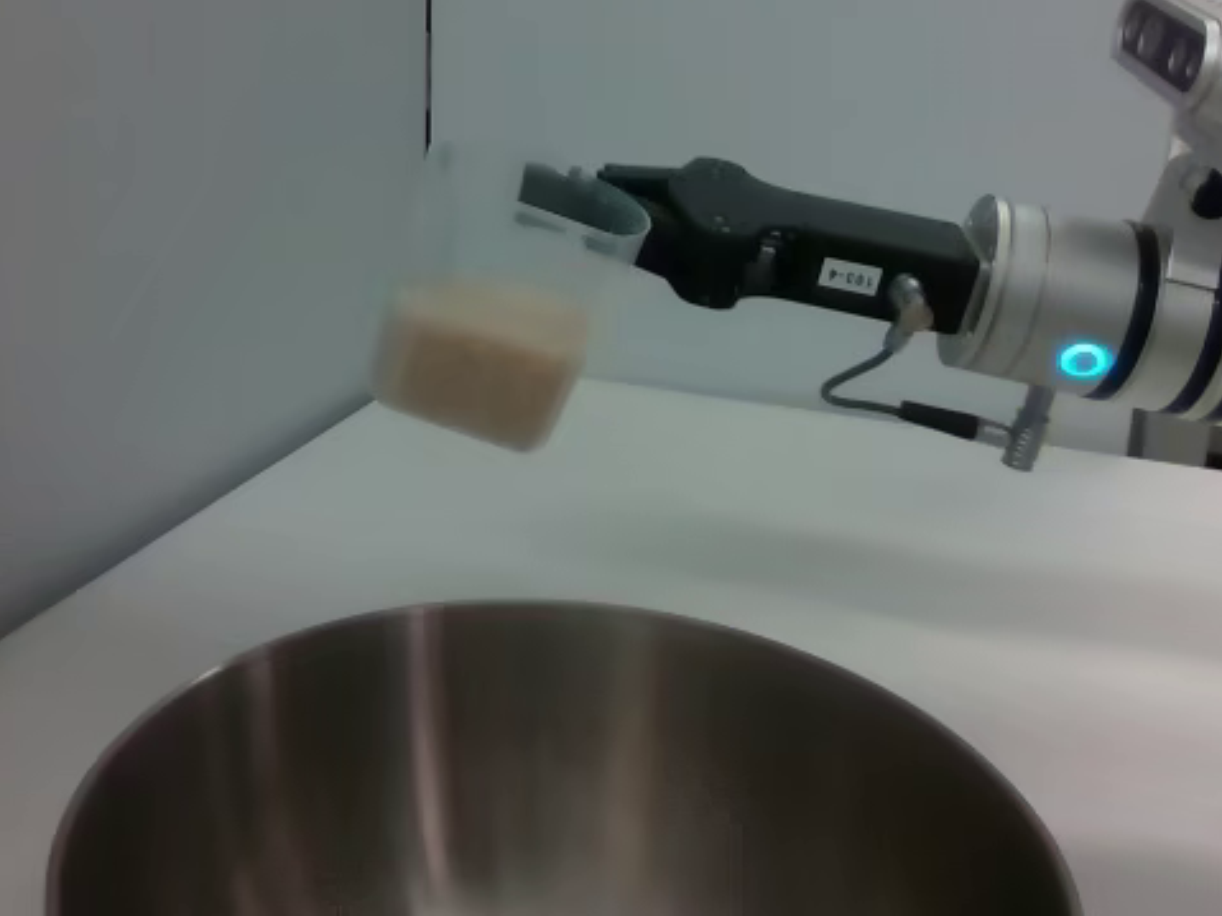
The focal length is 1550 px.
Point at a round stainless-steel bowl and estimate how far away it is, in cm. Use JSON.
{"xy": [432, 761], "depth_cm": 44.2}
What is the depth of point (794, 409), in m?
0.876
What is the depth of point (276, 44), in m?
0.751
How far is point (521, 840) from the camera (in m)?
0.442
